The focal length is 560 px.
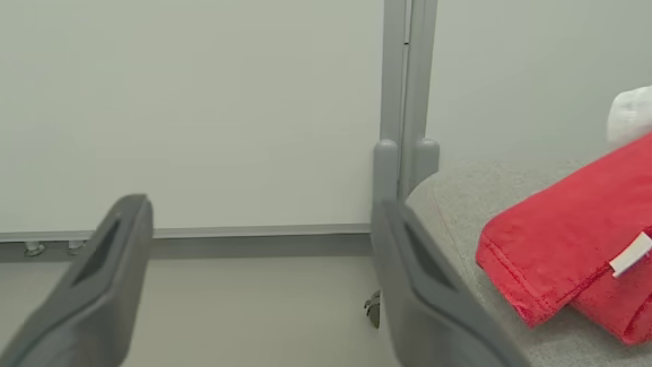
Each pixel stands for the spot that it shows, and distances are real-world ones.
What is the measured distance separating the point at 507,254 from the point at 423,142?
0.560m

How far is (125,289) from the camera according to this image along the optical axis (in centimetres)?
8.8

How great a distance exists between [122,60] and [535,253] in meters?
0.703

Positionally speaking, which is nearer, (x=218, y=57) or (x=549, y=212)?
(x=549, y=212)

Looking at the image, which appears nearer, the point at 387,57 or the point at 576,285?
the point at 576,285

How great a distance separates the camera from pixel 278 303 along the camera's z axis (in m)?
0.928

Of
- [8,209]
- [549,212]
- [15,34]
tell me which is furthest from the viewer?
[8,209]

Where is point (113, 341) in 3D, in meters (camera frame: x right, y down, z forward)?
(-0.033, 0.025, 0.084)

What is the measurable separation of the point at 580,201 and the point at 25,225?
933 mm

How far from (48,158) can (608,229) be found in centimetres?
86.2

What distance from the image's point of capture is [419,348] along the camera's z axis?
87mm

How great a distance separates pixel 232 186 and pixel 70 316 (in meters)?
0.896

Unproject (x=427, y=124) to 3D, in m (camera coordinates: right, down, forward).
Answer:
(0.162, -0.095, 0.934)

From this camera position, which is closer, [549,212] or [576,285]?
[576,285]

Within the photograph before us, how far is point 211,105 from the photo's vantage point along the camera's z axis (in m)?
0.896

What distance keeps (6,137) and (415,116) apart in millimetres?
699

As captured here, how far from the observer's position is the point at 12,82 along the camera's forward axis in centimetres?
85.0

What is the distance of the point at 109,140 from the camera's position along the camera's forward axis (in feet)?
2.979

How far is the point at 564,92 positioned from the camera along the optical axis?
3.026ft

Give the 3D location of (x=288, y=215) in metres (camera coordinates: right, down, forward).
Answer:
(-0.068, 0.058, 0.995)

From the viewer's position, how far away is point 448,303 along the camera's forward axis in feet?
0.283

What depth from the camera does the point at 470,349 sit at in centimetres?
7.8

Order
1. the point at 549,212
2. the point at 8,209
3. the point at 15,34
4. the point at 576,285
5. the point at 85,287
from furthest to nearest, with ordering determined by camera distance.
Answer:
the point at 8,209 → the point at 15,34 → the point at 549,212 → the point at 576,285 → the point at 85,287
